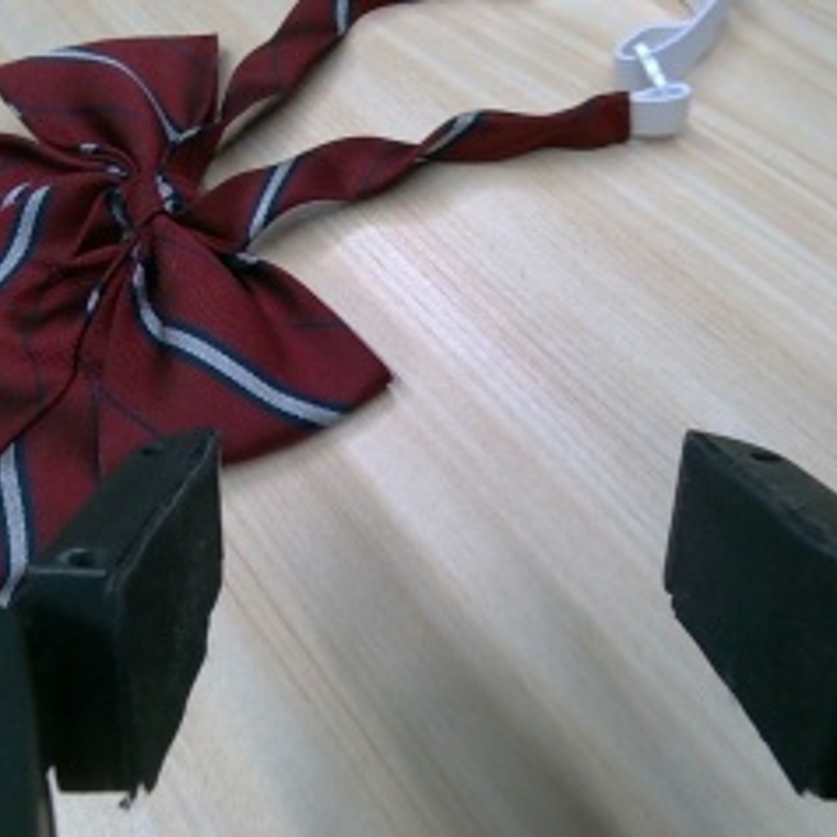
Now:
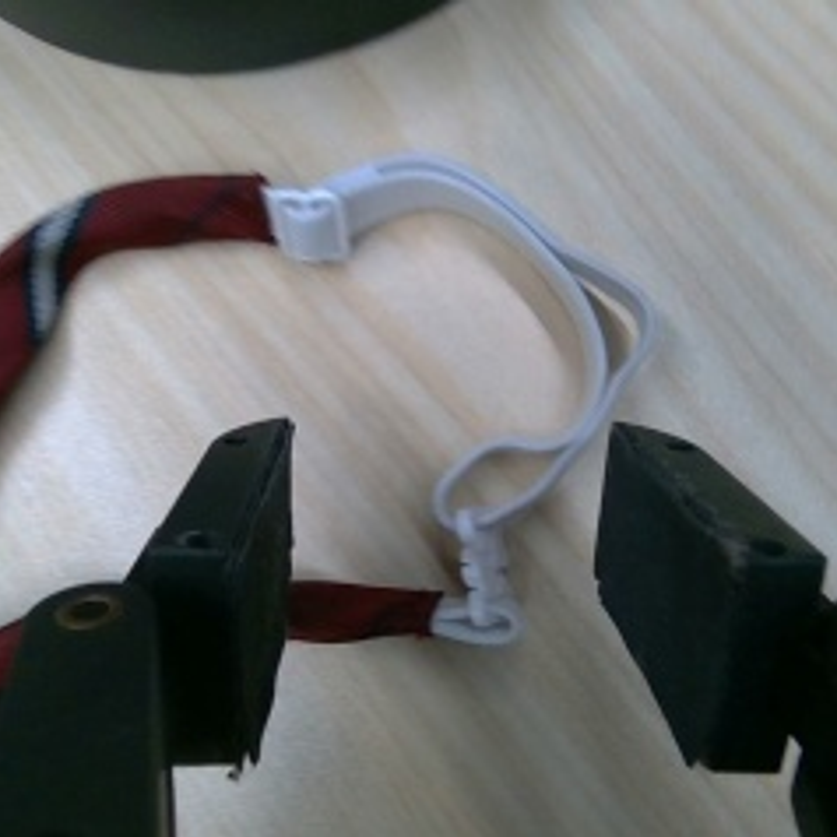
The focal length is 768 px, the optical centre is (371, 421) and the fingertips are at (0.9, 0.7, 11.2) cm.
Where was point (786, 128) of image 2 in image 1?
out of view
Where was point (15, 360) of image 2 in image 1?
[324, 43]
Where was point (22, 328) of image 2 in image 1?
[330, 21]
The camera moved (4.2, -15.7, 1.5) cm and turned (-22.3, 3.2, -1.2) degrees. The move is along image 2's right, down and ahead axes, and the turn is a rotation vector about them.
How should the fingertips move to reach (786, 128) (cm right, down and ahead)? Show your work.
Match in image 1: out of view, so can't triangulate
Estimated depth ≈ 13.0 cm
Right of the camera = (x − centre x) × depth ÷ focal length = (786 − 371) × 13.0 ÷ 768 = 7.0 cm
Down from the camera = (y − centre y) × depth ÷ focal length = (128 − 421) × 13.0 ÷ 768 = -5.0 cm
Offset = (right, down, depth) − fingertips = (7.0, -5.0, 13.0) − (0.9, 0.7, 11.2) = (6.1, -5.7, 1.8) cm
Between the fingers? no
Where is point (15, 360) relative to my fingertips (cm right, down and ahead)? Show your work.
Match in image 1: (324, 43)
Lens distortion: small
Corrected for the turn = (324, 43) rotated by (22.3, -3.2, 1.2) degrees = (270, -454)
Parallax in y = -454 − 360 = -814 px
Pixels from centre = -454 − 421 = -875 px
Depth = (focal length × move down − pixels from centre × move ahead) ÷ parallax = (768 × (-15.7) − (-875) × 1.5) ÷ (-814) = (-12057.6 − (-1312.5)) ÷ (-814) = -10745.1 ÷ (-814) = 13.2 cm
Right of the camera = (x − centre x) × depth ÷ focal length = (15 − 371) × 13.2 ÷ 768 = -6.1 cm
Down from the camera = (y − centre y) × depth ÷ focal length = (360 − 421) × 13.2 ÷ 768 = -1.0 cm
Offset = (right, down, depth) − fingertips = (-6.1, -1.0, 13.2) − (0.9, 0.7, 11.2) = (-7.0, -1.7, 2.0) cm
Between the fingers? no
